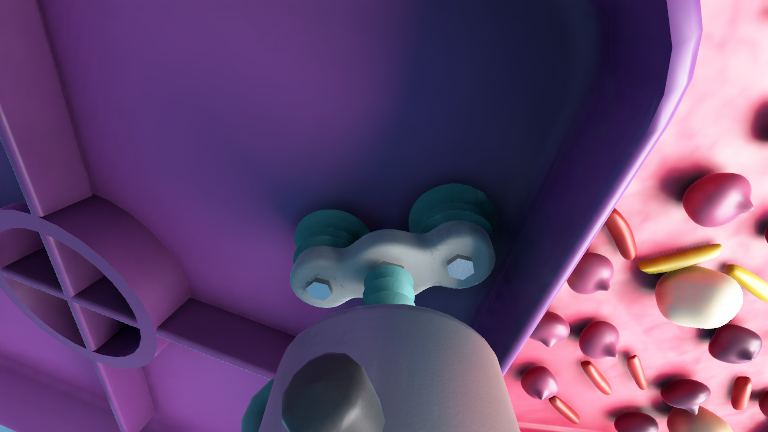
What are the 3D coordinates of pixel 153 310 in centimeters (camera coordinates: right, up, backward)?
(-11.8, -4.9, -17.3)

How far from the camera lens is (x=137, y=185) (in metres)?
0.166

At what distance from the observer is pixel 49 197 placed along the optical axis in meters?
0.156

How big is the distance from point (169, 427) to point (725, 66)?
484mm

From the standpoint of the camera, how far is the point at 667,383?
35.5 cm

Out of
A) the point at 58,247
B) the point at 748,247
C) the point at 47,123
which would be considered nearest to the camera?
the point at 47,123

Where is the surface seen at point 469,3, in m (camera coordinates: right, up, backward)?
(0.025, 0.061, -0.097)

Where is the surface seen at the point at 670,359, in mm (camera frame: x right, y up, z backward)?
(284, -142, -334)

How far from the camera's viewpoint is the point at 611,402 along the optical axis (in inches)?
14.76

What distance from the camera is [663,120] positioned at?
6.4 cm

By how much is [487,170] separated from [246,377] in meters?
0.208

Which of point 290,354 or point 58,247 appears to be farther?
point 58,247

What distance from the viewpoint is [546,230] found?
0.097 meters

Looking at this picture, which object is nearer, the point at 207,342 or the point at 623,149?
the point at 623,149

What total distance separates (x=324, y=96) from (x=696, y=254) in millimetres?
299

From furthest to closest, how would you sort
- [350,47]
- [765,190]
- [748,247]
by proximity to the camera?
[748,247]
[765,190]
[350,47]

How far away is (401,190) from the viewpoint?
0.131 meters

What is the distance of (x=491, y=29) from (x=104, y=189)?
19.5 centimetres

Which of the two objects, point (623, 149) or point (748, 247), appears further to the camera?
point (748, 247)

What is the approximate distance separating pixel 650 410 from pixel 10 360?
0.663 meters

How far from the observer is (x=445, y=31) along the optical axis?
0.102 metres

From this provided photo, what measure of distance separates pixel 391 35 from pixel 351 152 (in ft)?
0.139

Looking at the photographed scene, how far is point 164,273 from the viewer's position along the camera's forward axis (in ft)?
0.588
